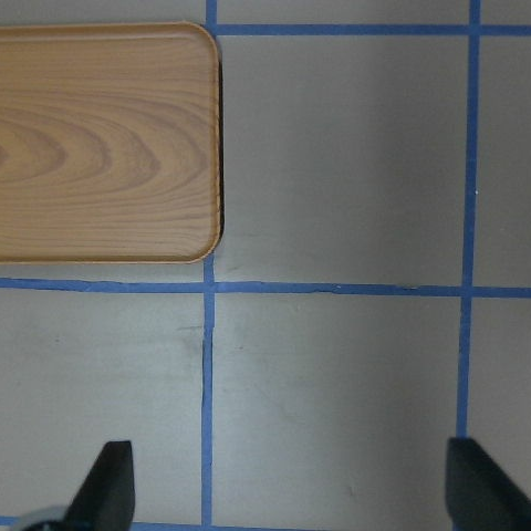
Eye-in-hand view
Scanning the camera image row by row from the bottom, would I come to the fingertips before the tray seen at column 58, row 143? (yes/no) Yes.
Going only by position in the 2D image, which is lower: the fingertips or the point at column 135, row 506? In the 2D image, the point at column 135, row 506 appears lower than the fingertips.
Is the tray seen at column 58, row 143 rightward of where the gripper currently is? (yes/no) no
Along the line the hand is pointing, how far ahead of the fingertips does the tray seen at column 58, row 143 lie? 34.2 cm from the fingertips.
